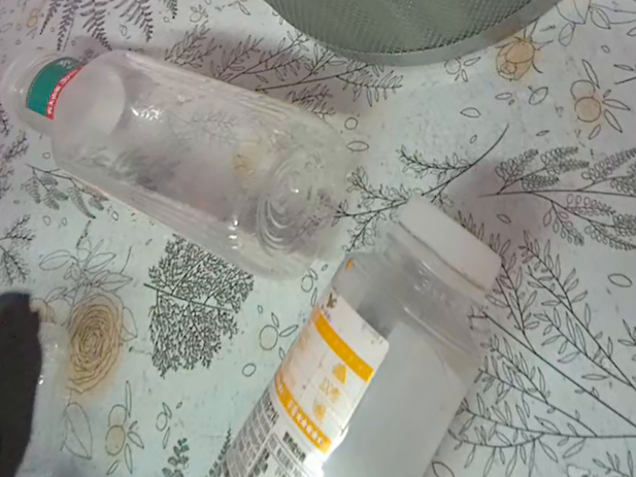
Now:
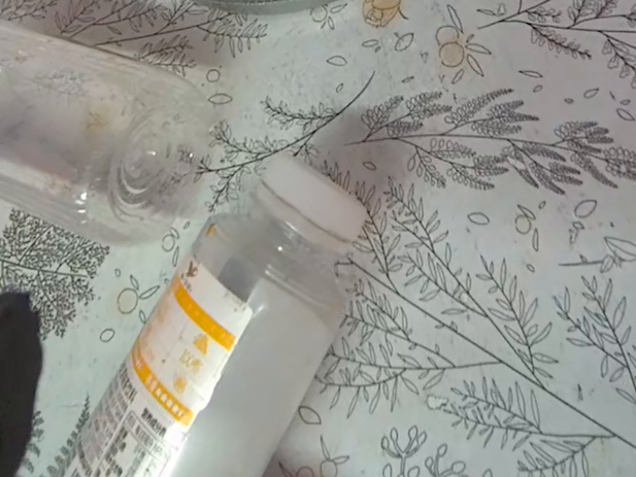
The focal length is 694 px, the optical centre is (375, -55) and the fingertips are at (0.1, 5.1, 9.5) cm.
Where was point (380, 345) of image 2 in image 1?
[517, 406]
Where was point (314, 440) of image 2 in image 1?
out of view
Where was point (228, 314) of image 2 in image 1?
[366, 346]
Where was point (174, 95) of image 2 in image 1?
[316, 137]
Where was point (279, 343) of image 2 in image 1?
[415, 386]
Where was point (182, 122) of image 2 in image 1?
[323, 165]
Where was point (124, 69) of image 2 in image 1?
[271, 112]
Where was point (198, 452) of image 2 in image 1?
out of view
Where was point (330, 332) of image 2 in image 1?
[464, 385]
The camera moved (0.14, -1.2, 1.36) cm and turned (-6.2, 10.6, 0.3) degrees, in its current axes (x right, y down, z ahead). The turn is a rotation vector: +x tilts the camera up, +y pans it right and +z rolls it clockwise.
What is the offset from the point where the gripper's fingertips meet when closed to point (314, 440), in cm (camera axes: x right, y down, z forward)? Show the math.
Match in image 1: out of view, so can't triangulate
Depth ~ 25.3 cm
Right of the camera ~ -2.2 cm
Down from the camera ~ 16.9 cm
From the fingertips = (right, down, depth) - fingertips = (-2.2, 16.9, 25.3) - (0.1, 5.1, 9.5) = (-2.3, 11.8, 15.8) cm
Between the fingers? no
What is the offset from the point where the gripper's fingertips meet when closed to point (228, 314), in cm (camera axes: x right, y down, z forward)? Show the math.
Match in image 1: (366, 346)
Lens distortion: small
Without the rotation = (366, 346) rotated by (6.2, -10.6, -0.3) degrees = (242, 258)
Shift in y = 258 - 314 = -56 px
Pixels from centre = 258 - (-55) = 313 px
Depth = (focal length * move down - pixels from centre * move ahead) / shift = (694 * (-1.2) - 313 * 1.36) / (-56) = (-832.8 - 425.68) / (-56) = -1258.48 / (-56) = 22.5 cm
Right of the camera ~ -4.8 cm
Down from the camera ~ 11.2 cm
From the fingertips = (right, down, depth) - fingertips = (-4.8, 11.2, 22.5) - (0.1, 5.1, 9.5) = (-4.9, 6.1, 13.0) cm
Between the fingers? no
